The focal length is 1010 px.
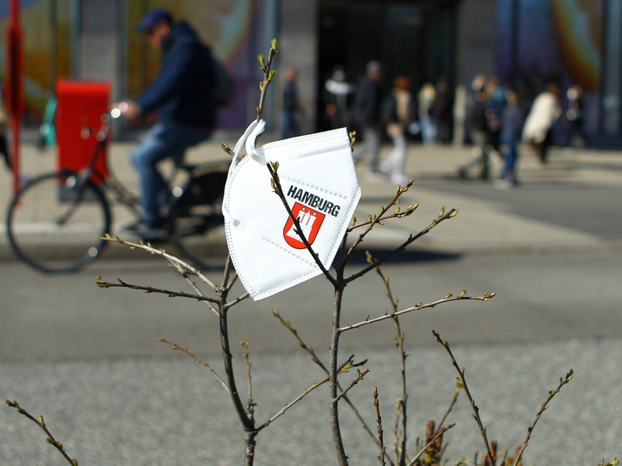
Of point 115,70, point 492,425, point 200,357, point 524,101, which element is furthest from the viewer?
point 115,70

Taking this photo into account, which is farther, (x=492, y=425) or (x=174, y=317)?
(x=174, y=317)

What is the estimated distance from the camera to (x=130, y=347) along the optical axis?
5328 millimetres

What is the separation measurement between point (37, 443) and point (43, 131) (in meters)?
17.0

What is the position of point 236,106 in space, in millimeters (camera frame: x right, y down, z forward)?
(-1654, -2814, 22261)

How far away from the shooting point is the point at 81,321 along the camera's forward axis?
234 inches

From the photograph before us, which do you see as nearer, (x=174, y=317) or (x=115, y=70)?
(x=174, y=317)

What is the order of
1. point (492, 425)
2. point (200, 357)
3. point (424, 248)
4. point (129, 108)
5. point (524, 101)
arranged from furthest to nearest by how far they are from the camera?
point (524, 101), point (424, 248), point (129, 108), point (200, 357), point (492, 425)

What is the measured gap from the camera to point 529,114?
2410 centimetres

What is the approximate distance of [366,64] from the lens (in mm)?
25045

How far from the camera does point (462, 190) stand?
1431 centimetres

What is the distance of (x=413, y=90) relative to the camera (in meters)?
25.4

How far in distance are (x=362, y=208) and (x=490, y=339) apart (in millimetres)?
5836

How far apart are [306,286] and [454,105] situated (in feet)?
58.5

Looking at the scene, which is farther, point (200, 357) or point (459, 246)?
point (459, 246)

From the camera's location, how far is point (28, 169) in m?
16.4

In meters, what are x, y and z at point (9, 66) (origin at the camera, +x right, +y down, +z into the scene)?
(-3.04, -1.68, 10.08)

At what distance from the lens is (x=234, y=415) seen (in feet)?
13.8

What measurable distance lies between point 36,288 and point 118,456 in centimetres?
356

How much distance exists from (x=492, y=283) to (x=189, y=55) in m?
2.75

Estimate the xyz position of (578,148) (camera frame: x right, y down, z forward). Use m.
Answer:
(6.33, -2.01, 23.96)

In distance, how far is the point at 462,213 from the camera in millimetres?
11157

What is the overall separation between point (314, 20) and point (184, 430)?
63.2 ft
